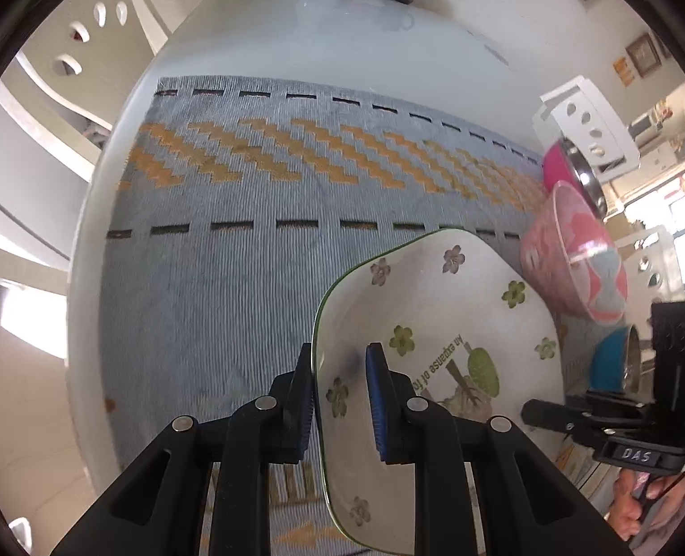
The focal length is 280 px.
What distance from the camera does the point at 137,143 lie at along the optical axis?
0.463 feet

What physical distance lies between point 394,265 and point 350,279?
0.029m

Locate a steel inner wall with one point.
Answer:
[633,361]

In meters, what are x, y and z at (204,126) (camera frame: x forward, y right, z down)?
(0.160, -0.101, -0.111)

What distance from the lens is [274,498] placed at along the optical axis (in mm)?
115

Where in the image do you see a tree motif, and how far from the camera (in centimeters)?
(483, 371), 15.8 centimeters

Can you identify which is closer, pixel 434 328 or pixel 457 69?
pixel 434 328

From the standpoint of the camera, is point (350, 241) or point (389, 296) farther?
point (350, 241)

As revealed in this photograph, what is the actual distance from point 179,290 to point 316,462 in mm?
123

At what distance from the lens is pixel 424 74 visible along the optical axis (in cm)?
26.3

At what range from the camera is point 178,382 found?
4.72 inches

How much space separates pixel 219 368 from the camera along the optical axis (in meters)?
0.129

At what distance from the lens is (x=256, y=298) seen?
145mm

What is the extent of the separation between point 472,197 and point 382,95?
0.131m

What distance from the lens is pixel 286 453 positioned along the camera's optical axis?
64 millimetres

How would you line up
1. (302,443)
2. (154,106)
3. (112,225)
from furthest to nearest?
(154,106), (112,225), (302,443)

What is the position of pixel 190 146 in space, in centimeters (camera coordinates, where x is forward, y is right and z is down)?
(15.4, -10.5, -9.2)

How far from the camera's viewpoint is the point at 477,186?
22.6 cm

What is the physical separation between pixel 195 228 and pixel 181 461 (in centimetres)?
12.9
